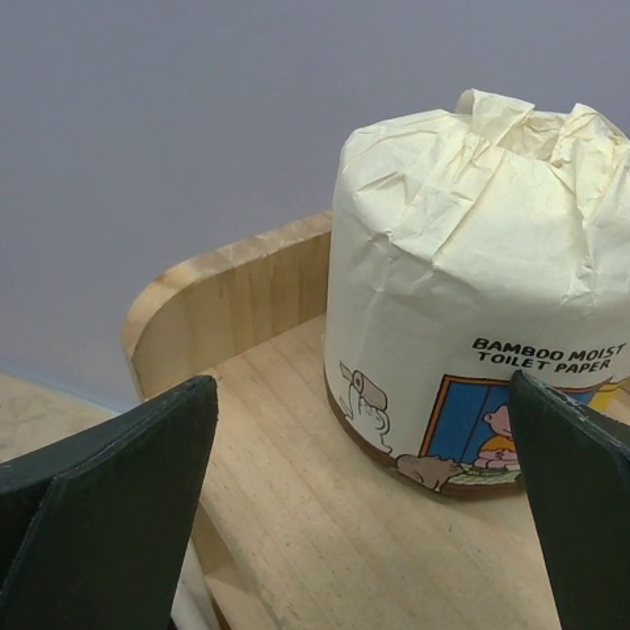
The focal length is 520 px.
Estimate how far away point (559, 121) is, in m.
0.16
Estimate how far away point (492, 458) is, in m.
0.17
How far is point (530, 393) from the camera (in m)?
0.13
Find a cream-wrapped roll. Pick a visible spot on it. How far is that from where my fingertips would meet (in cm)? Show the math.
Where the fingertips would meet: pixel (361, 385), depth ≈ 14.9 cm
Cream-wrapped roll: pixel (508, 236), depth ≈ 12.6 cm
Ahead = object depth − fingertip depth = 12.6 − 14.9 = -2.3 cm
Right of the fingertips ≈ 3.6 cm
Down from the fingertips ≈ -3.9 cm
Straight-line distance = √(ahead² + right² + down²) = √((-2.3)² + 3.6² + (-3.9)²) = 5.8 cm
